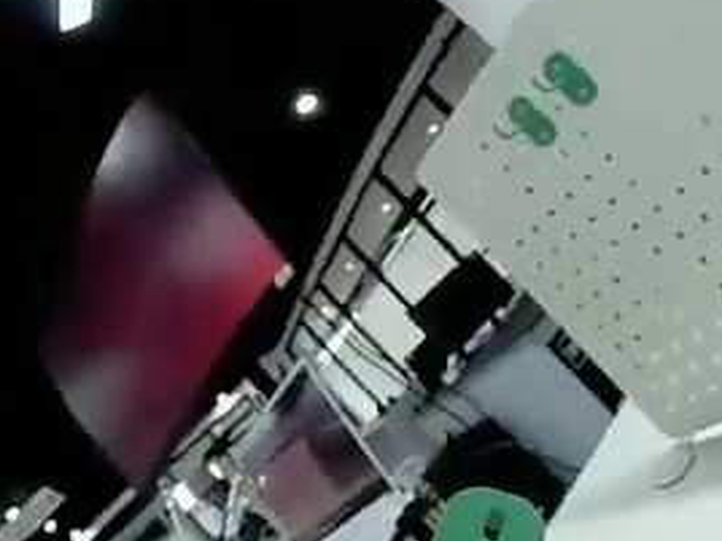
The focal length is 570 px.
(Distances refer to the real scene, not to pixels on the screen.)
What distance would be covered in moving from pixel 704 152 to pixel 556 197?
0.132m

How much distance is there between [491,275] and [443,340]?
48.0 cm

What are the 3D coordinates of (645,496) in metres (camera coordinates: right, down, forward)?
(0.261, 0.213, 0.455)

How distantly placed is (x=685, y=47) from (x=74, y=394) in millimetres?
1046

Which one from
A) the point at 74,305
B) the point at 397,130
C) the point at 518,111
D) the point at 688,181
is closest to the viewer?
the point at 688,181

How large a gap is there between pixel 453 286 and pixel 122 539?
489.4cm

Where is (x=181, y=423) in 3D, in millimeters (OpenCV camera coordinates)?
(-281, 225, 823)

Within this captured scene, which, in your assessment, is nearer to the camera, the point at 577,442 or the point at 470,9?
the point at 577,442

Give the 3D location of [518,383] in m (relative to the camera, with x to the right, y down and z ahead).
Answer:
(0.686, 0.497, 2.396)

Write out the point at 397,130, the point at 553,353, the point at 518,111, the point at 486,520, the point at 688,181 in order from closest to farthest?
the point at 486,520 → the point at 688,181 → the point at 518,111 → the point at 553,353 → the point at 397,130

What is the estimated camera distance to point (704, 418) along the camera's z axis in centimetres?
43.0

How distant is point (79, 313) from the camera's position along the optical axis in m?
0.880

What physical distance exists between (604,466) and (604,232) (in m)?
0.321

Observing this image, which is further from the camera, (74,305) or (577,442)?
(577,442)

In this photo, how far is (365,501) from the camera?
0.782 metres

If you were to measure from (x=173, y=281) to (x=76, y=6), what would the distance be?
141.1 cm

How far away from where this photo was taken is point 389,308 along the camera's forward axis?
5714 millimetres

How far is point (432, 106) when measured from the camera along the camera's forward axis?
169.25 inches

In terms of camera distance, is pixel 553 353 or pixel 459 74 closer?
pixel 553 353

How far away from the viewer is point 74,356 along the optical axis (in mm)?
915

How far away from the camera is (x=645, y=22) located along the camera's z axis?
0.303 metres

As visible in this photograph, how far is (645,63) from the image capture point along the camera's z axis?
318 mm

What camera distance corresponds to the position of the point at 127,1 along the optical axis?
2448 mm
